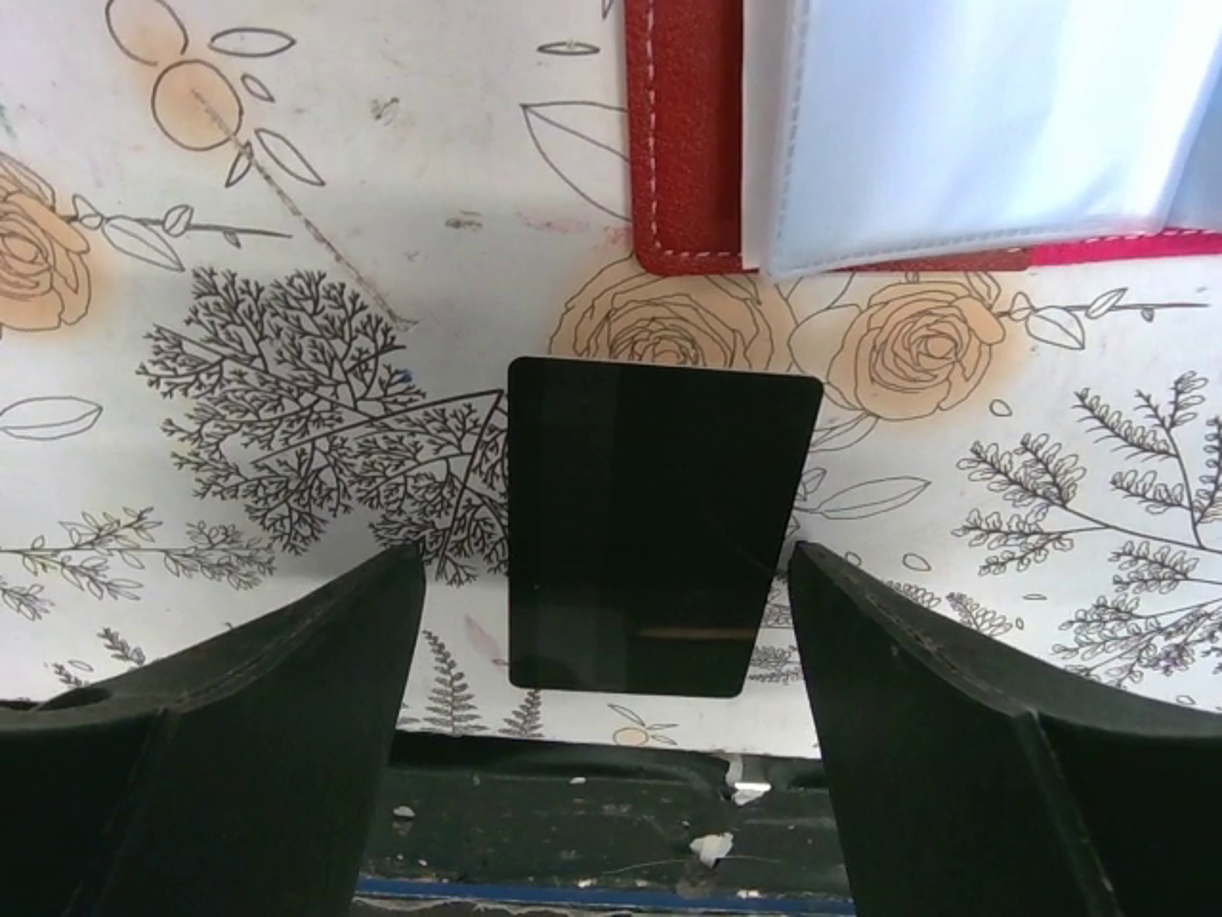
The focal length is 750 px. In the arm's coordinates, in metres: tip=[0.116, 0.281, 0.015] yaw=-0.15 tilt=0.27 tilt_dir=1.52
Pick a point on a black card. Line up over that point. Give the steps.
Black card: at (655, 476)
Where the gripper would land: (604, 558)
Error right in the image ≈ 0.009 m
Error up in the image ≈ 0.021 m
Image right, in the arm's axes = (cos(yaw), sin(yaw)) = (cos(-0.15), sin(-0.15)) = (0.989, -0.149)
Image up, in the arm's axes = (-sin(yaw), cos(yaw)) = (0.149, 0.989)
Move = error right * image right + error up * image up = 0.009 * (0.989, -0.149) + 0.021 * (0.149, 0.989) = (0.012, 0.019) m
Goal = tip + move = (0.116, 0.281) + (0.012, 0.019) = (0.128, 0.300) m
Distance to move = sqrt(0.012^2 + 0.019^2) = 0.022 m
Lined up already (within 0.02 m)? 0.022 >= 0.02, so no
